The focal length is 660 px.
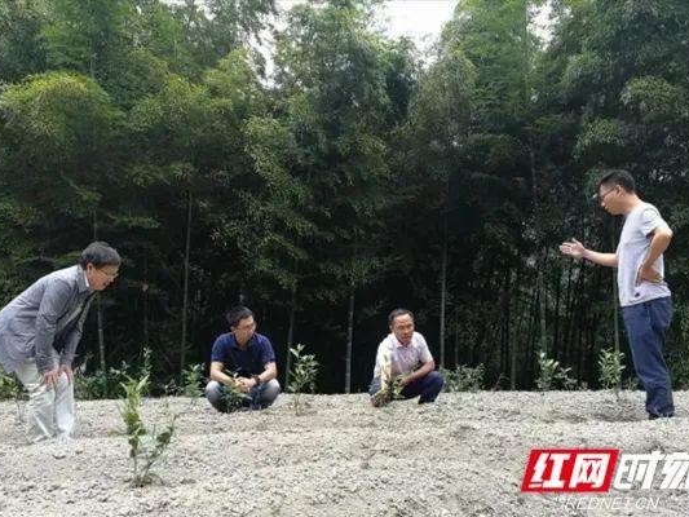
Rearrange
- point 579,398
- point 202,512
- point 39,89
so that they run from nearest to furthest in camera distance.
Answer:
point 202,512, point 579,398, point 39,89

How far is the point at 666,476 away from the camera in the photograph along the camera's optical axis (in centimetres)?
262

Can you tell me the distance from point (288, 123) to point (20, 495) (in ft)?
19.6

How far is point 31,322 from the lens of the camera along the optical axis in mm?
3558

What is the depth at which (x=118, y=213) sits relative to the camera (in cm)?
777

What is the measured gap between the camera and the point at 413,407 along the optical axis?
14.0 ft

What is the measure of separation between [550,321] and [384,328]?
107 inches

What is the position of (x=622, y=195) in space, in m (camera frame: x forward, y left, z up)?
(3.59, -1.49, 0.34)

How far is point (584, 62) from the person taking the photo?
7.33 metres

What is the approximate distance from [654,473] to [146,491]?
1926mm

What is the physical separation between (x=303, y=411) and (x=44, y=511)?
2.47m

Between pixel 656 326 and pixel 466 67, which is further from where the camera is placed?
pixel 466 67

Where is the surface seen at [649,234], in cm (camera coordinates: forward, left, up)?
(347, -158, 12)

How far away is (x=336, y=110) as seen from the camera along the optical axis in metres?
7.80

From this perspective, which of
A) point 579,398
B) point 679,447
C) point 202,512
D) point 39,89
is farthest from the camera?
point 39,89

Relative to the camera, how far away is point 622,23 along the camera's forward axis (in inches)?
275

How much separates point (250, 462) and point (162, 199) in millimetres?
6366

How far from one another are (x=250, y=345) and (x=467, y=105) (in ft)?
16.0

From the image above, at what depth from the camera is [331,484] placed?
2289 mm

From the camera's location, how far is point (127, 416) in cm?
243

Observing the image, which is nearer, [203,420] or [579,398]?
[203,420]

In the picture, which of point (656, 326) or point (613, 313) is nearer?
point (656, 326)

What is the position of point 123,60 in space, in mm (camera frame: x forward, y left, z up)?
(7709, 2589, 2323)
